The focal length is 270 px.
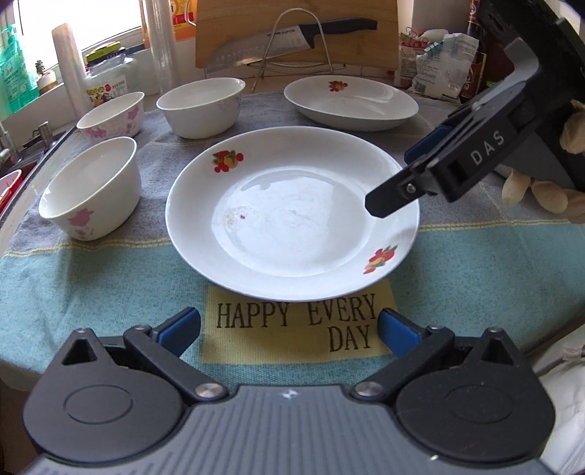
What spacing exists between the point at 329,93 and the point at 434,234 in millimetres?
279

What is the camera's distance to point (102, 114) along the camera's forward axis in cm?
29.7

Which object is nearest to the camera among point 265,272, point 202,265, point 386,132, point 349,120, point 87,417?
point 87,417

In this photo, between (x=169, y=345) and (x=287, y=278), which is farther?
(x=287, y=278)

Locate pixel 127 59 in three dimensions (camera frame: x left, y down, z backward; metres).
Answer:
(0.299, -0.342, -0.344)

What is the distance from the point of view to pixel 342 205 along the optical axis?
203mm

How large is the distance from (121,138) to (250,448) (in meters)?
0.258

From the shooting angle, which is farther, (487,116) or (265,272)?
(265,272)

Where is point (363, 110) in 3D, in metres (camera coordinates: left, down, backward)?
(-0.100, -0.182, -0.327)

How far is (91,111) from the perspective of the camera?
28.5cm

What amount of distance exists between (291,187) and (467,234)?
15.4cm

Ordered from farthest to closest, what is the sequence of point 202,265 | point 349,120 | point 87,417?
point 349,120, point 202,265, point 87,417

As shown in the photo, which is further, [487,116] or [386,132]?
[386,132]

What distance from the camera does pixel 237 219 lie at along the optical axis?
196 mm

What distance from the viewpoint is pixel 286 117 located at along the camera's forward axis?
317 mm

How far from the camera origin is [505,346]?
6.6 centimetres

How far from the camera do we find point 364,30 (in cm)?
32.8

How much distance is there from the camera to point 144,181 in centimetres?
23.6

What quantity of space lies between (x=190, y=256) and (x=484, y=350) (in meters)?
0.145

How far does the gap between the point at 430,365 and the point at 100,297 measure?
7.81 inches

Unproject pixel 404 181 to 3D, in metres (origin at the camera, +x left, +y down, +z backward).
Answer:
(-0.060, -0.033, -0.130)

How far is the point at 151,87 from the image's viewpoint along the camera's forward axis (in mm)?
435

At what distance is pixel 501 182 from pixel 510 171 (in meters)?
0.022
